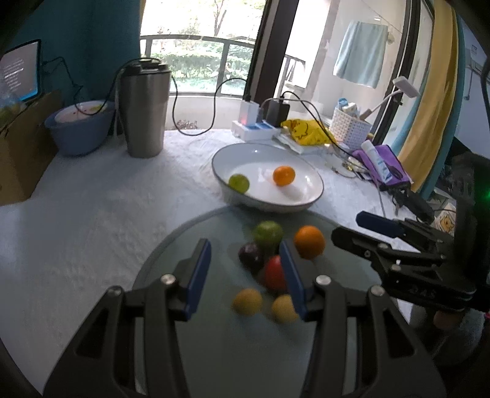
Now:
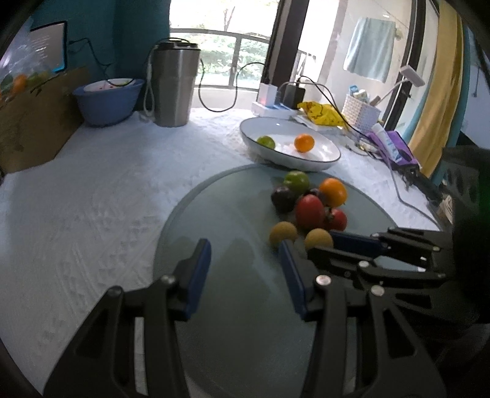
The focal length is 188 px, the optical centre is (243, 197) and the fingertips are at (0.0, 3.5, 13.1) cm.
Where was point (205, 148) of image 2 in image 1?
[175, 187]
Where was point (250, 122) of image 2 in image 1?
[225, 153]
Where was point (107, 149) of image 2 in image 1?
[79, 188]
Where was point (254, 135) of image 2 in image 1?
[227, 173]
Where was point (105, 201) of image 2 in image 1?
[77, 256]
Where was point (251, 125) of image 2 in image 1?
[225, 158]
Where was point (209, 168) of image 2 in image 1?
[177, 216]
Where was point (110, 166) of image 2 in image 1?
[81, 211]
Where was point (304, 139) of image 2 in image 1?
[284, 172]
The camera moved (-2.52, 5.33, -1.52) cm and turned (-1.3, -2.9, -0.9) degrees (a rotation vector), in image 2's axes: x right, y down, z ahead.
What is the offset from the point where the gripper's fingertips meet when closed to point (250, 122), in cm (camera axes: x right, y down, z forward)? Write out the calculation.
Match in image 1: (225, 153)
Lens distortion: too large to triangulate
Depth ≈ 32.5 cm
Right of the camera ≈ 1.3 cm
Down from the camera ≈ -13.7 cm
From the fingertips = (right, down, depth) - fingertips = (1.3, -13.7, 32.5) - (0.0, 3.5, 13.1) = (1.3, -17.2, 19.4) cm
If I closed now, would that point be between the fingertips? no
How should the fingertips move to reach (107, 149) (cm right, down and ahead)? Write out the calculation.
Match in image 1: (79, 188)
Lens distortion: too large to triangulate
Depth ≈ 23.0 cm
Right of the camera ≈ -21.4 cm
Down from the camera ≈ -7.6 cm
From the fingertips = (right, down, depth) - fingertips = (-21.4, -7.6, 23.0) - (0.0, 3.5, 13.1) = (-21.4, -11.1, 9.9) cm
If I closed now, would that point be between the fingertips? no
